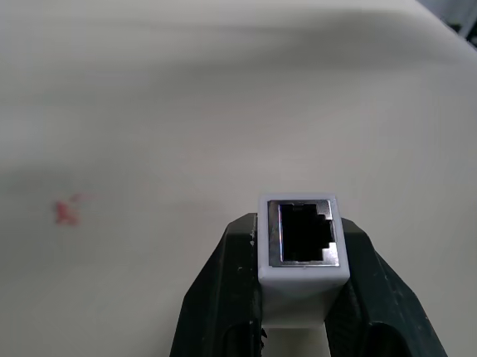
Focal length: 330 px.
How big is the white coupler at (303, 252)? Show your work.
Actual span ≈ 3.4 cm
Opposite edges: (303, 194), (303, 327)
Span in pixels = 327 - 194 = 133 px
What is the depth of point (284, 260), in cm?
6.7
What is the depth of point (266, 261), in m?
0.067
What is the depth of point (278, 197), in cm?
7.9
